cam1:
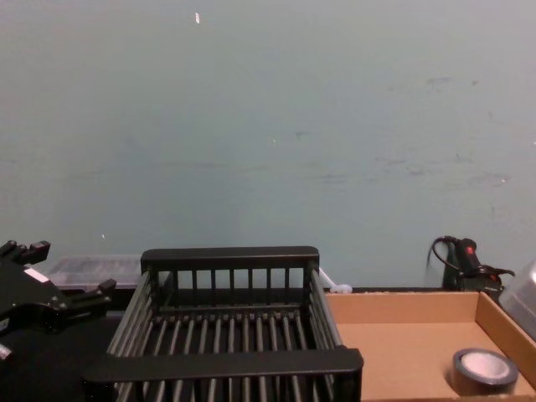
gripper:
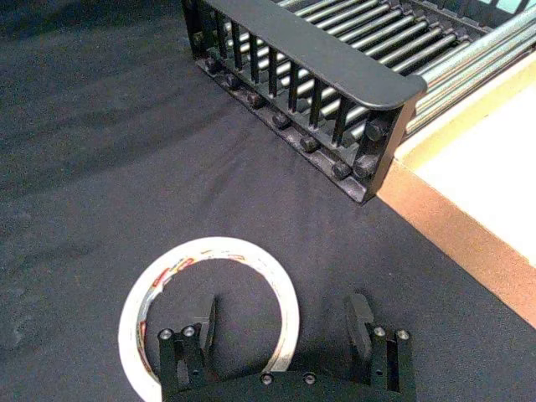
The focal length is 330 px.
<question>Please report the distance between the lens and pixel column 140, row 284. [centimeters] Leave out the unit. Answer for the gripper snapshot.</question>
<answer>18.1</answer>
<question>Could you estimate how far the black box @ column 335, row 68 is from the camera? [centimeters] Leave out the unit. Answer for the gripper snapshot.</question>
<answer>16.0</answer>
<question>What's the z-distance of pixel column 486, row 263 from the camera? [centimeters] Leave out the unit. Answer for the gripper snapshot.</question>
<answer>17.6</answer>
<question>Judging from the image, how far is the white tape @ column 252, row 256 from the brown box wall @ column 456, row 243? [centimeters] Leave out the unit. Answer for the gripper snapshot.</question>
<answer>11.7</answer>
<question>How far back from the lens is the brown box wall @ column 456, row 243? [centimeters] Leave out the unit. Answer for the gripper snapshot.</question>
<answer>18.6</answer>
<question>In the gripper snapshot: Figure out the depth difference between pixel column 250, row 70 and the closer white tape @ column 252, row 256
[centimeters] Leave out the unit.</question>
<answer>8.7</answer>
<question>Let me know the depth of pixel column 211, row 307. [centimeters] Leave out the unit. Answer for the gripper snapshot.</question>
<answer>17.0</answer>
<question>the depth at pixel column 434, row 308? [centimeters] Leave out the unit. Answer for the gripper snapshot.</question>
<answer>17.9</answer>
